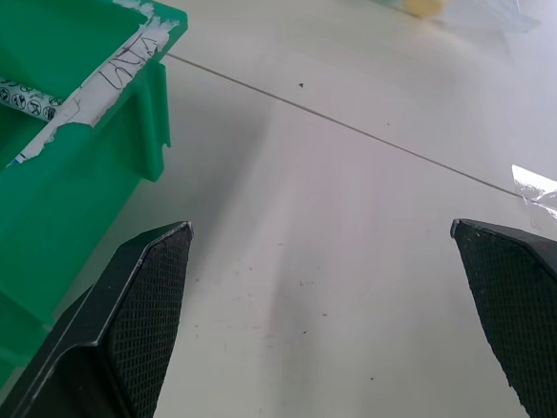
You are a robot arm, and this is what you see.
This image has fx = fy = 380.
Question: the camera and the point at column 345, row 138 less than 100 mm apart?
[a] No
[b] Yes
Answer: a

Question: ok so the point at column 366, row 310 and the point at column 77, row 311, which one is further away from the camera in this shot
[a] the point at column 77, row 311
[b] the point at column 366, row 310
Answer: b

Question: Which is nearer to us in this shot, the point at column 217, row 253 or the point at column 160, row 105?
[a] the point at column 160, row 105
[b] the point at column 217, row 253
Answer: a

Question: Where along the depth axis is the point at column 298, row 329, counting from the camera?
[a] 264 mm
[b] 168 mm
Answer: b

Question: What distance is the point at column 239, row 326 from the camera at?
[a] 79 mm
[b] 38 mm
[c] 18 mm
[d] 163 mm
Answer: d

